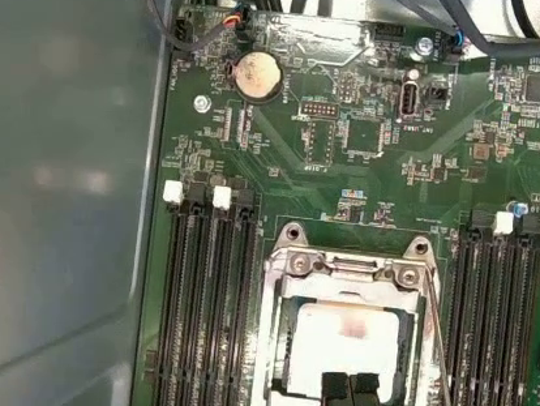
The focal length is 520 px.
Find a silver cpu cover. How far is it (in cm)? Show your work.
Location: (339, 312)
Edges: (258, 329), (433, 347)
Apparent size = sqrt((433 - 258)**2 + (347 - 329)**2) = 176 px
True size ~ 7.6 cm
Distance = focal length * true size / apparent size = 520 * 7.6 / 176 = 22.5 cm
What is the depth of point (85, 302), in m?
0.18
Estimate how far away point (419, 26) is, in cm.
22.7
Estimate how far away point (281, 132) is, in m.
0.23
